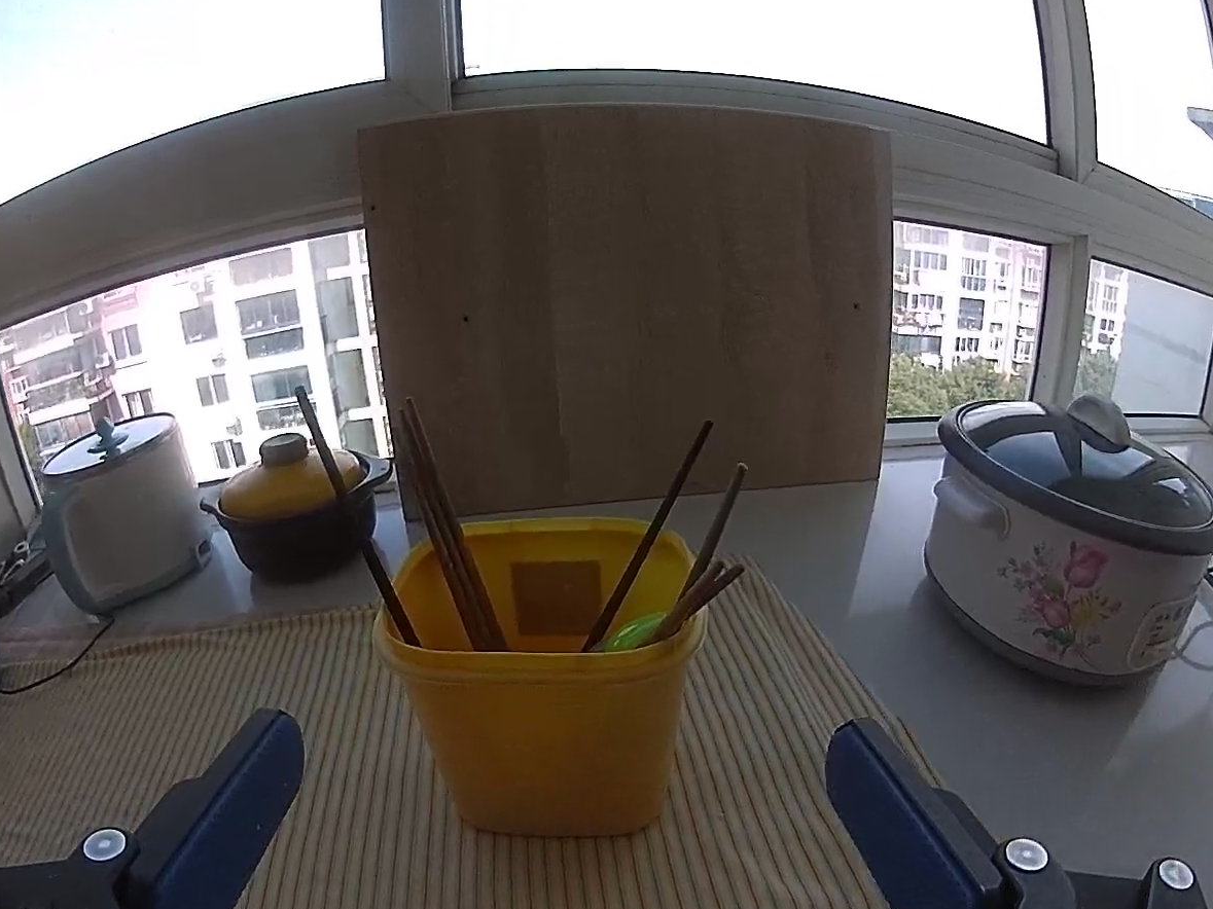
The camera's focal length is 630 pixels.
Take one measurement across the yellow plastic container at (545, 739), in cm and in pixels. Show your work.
True size: about 17.0 cm
Edge pixels: (539, 519), (539, 835)
Apparent size = 835 - 519 = 316 px
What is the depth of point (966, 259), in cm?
69.6
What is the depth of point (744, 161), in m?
0.54
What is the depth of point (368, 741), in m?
0.39
